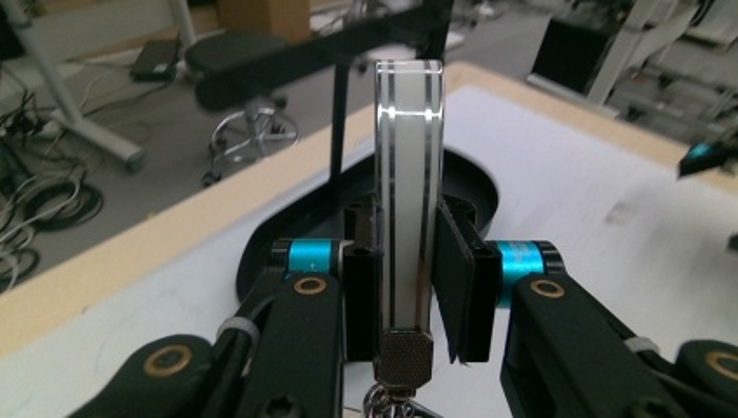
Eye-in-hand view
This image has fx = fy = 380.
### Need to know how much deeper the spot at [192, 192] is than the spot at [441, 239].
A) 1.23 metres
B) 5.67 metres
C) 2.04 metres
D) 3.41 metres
A

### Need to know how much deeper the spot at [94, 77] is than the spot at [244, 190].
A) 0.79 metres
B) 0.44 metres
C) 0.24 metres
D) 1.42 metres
D

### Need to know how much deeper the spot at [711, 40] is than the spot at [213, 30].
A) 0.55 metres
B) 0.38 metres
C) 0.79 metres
B

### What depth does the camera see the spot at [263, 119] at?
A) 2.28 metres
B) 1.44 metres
B

